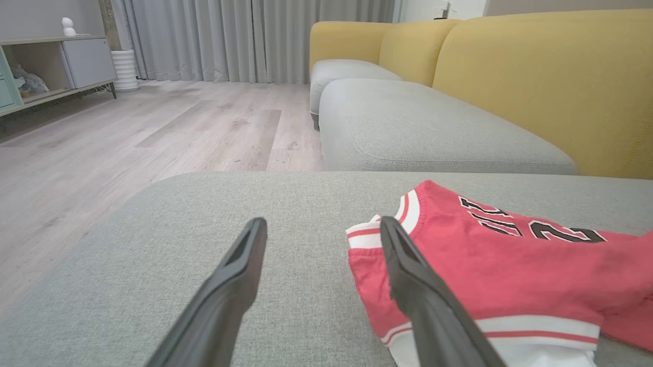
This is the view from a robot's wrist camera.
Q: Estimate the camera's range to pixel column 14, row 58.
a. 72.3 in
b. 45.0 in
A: a. 72.3 in
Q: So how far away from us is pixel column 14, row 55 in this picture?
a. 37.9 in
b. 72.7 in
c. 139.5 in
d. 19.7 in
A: b. 72.7 in
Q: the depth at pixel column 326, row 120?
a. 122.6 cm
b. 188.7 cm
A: a. 122.6 cm
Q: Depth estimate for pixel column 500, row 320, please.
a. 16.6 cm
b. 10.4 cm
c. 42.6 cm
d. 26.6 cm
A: a. 16.6 cm
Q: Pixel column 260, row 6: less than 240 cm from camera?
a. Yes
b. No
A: b. No
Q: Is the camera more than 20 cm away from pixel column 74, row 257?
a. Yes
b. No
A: a. Yes
